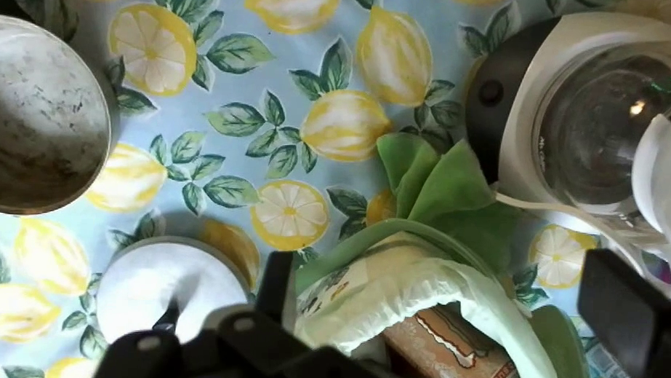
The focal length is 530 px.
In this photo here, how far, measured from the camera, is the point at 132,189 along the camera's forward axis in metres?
0.521

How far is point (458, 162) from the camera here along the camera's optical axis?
475 millimetres

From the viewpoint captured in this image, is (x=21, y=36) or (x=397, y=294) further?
(x=21, y=36)

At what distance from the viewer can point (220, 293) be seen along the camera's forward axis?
0.532 metres

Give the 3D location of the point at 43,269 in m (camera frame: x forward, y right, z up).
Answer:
(0.542, -0.295, -0.081)

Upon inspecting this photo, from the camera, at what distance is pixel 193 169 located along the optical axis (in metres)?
0.517

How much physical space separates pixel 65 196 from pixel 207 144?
133 millimetres

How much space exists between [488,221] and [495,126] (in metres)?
0.095

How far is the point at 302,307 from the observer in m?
0.468

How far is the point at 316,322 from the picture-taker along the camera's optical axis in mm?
359

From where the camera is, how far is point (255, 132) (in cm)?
50.9

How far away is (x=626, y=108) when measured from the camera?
1.282ft

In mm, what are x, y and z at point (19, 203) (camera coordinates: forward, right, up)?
(475, -280, -13)

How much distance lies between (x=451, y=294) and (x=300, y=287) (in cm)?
17.1

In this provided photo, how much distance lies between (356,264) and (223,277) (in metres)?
0.151

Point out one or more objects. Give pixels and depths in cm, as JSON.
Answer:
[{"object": "brownish-orange packet", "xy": [446, 355], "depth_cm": 41.4}, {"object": "handled pot", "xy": [11, 113], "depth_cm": 49.5}, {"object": "metal lid", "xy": [149, 288], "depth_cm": 52.8}]

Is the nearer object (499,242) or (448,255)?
(448,255)
